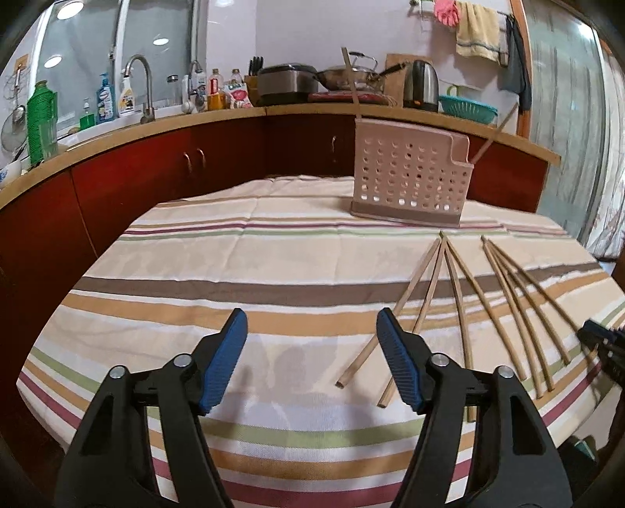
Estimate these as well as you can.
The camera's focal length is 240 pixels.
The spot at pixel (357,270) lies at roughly 0.26 m from the camera.
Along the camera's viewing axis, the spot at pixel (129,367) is 0.14 m out.
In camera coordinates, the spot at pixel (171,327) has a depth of 0.18 m.
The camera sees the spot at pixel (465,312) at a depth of 0.19 m.
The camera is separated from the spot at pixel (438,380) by 0.07 m.
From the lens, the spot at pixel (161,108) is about 0.99 m away.
